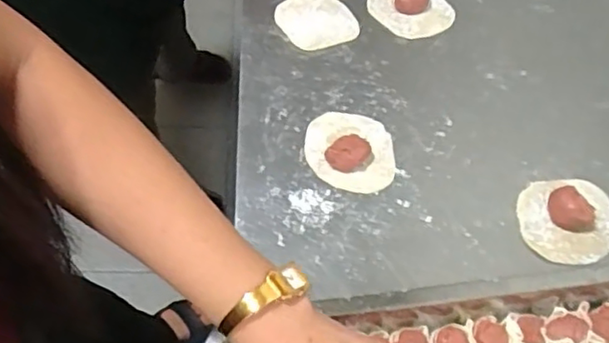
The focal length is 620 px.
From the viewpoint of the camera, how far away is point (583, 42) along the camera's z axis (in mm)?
665

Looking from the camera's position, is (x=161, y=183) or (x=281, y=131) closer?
(x=161, y=183)

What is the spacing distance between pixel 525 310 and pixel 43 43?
0.38 meters

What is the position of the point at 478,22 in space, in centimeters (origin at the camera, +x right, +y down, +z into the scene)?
(18.5, -15.9, 67.9)

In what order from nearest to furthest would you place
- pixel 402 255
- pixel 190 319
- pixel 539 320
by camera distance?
pixel 539 320
pixel 402 255
pixel 190 319

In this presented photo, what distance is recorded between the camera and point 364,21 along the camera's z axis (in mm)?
668

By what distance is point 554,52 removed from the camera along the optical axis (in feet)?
2.15

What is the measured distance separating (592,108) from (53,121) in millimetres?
505

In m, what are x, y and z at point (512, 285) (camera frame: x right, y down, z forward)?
(0.150, 0.083, 0.461)

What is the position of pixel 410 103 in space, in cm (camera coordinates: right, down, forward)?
(10.2, -6.5, 61.1)

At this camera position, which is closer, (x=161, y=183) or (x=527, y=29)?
(x=161, y=183)

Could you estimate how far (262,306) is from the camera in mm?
341

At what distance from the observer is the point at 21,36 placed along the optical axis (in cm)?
31.9

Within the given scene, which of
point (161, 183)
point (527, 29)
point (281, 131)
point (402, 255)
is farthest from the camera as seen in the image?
point (527, 29)

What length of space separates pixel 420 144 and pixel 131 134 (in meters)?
0.31

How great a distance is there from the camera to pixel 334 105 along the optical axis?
0.61 metres

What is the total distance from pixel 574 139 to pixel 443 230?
164mm

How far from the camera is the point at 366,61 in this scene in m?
0.64

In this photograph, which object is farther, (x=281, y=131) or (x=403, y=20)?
(x=403, y=20)

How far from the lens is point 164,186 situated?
0.35 m

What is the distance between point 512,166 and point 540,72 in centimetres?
12.0

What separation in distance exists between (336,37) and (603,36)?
279 millimetres

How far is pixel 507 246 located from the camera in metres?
0.54
